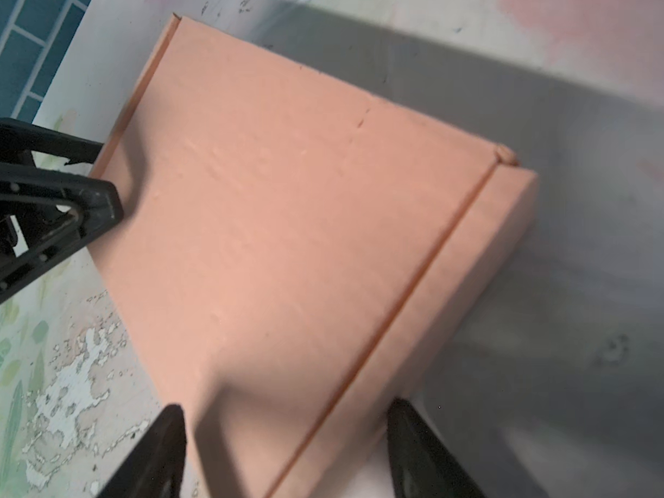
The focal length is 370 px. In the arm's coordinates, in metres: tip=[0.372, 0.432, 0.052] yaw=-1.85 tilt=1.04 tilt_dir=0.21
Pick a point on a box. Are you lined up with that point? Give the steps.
Box: at (285, 238)
Where the gripper would land, going straight down: (275, 422)
Gap right in the picture ≈ 0.011 m
Gap up in the picture ≈ 0.042 m
Picture right, in the arm's axes = (cos(yaw), sin(yaw)) = (cos(-1.85), sin(-1.85)) = (-0.276, -0.961)
Picture up, in the arm's axes = (-sin(yaw), cos(yaw)) = (0.961, -0.276)
Move = gap right × picture right + gap up × picture up = 0.011 × (-0.276, -0.961) + 0.042 × (0.961, -0.276) = (0.037, -0.022) m
Target = tip + move = (0.372, 0.432) + (0.037, -0.022) = (0.409, 0.410) m
Distance to move = √(0.037² + (-0.022)²) = 0.043 m
Lined up (within 0.02 m)? 0.043 ≥ 0.02, so no
